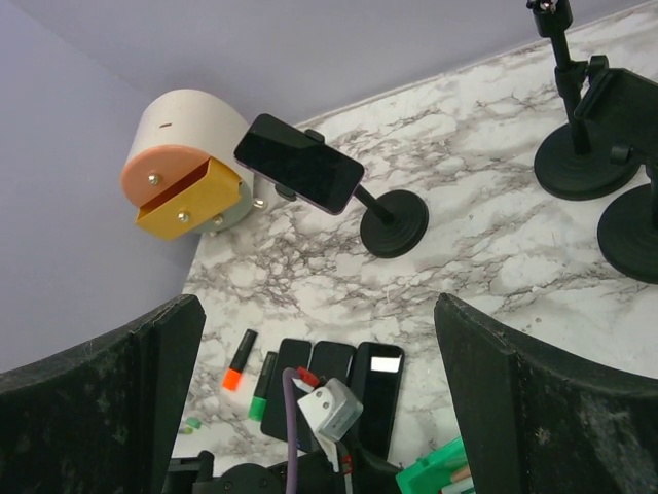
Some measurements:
**Question:** How far away does the surface at 567,221 sit from the point where this was shot? (Unit: inches) A rough figure will do. Use a full sentence.
**Answer:** In camera coordinates, the surface at 567,221 has a depth of 19 inches.

**Question:** How far is it from the surface at 567,221 over to the surface at 308,279? (Unit: inches) A rough figure will do. Use a full sentence.
**Answer:** The distance separating the surface at 567,221 and the surface at 308,279 is roughly 15 inches.

**Question:** What's the distance from my viewpoint to the surface at 213,187? (Unit: inches) A rough figure will do. Use a full sentence.
**Answer:** From where the picture was taken, the surface at 213,187 is about 28 inches away.

**Question:** Which lies at a shorter distance from the camera: the surface at 270,45 or the surface at 622,163? Use a full sentence.
**Answer:** Between the surface at 622,163 and the surface at 270,45, the nearer to the camera turns out to be the surface at 622,163.

**Question:** Please verify whether the lens is less than 20 inches from the surface at 308,279.
**Answer:** No

